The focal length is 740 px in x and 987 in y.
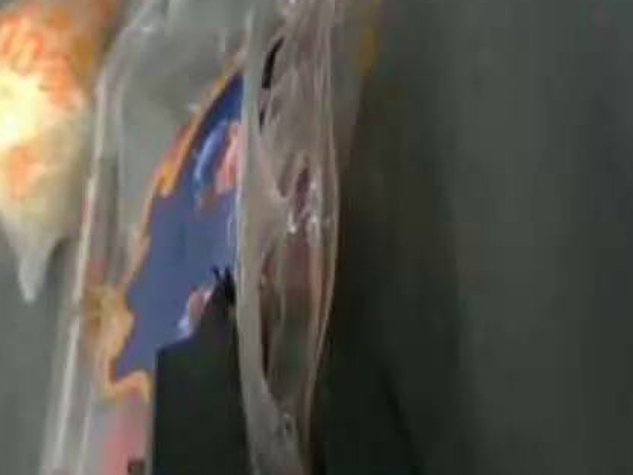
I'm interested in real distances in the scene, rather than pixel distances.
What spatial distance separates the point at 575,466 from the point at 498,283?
0.030 metres

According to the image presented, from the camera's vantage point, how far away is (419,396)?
14.3cm

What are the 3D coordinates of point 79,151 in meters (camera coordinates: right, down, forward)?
(-0.091, -0.025, 0.276)

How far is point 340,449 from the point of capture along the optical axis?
10.7cm

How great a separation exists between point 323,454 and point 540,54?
0.077 meters

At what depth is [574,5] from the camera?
0.149 m

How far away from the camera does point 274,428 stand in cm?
11.0

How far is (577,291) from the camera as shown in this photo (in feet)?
0.421

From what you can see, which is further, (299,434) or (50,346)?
(50,346)

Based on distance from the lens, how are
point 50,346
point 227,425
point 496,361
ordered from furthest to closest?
point 50,346 → point 496,361 → point 227,425

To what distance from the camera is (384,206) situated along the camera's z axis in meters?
0.167

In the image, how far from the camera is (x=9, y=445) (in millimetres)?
274

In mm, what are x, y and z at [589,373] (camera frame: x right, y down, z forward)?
(42, 16, 122)

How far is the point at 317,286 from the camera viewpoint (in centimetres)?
12.5

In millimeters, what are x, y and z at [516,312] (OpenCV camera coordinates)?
(34, 10, 135)

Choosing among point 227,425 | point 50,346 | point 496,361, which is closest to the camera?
point 227,425

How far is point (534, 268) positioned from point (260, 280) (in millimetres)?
48

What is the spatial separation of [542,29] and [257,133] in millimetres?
59

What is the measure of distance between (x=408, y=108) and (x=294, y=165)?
49 millimetres

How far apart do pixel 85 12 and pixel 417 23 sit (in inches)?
6.44

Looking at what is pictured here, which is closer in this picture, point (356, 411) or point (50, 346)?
point (356, 411)

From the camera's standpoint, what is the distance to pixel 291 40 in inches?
5.32

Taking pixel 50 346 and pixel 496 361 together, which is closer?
pixel 496 361
